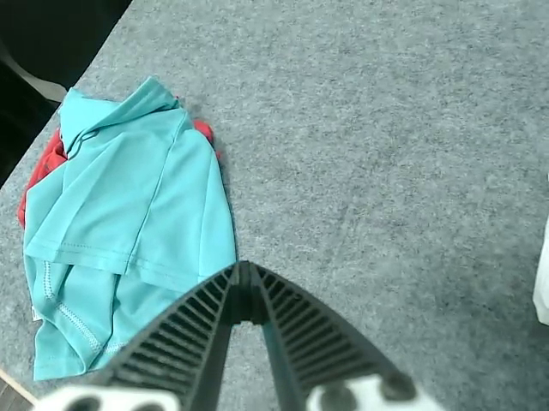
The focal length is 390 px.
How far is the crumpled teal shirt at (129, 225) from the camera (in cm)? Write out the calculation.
Real span ≈ 17.3 cm
Endpoints: (23, 236), (230, 215)
Span in pixels = sqrt((230 - 23)^2 + (236 - 215)^2) = 208 px
Depth = focal length * real span / span in pixels = 390 * 17.3 / 208 = 32.4 cm
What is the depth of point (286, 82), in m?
0.386
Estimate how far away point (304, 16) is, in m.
0.418
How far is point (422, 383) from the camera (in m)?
0.250
